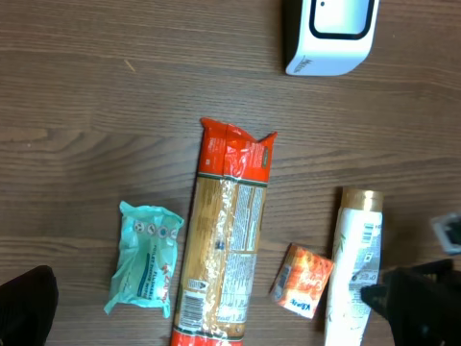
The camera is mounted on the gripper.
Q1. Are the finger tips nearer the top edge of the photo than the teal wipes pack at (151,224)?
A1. no

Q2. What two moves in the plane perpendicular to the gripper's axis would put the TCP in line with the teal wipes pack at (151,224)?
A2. left 7.5 centimetres, down 13.5 centimetres

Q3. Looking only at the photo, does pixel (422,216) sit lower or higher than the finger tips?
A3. higher

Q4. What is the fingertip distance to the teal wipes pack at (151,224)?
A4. 27.0 centimetres

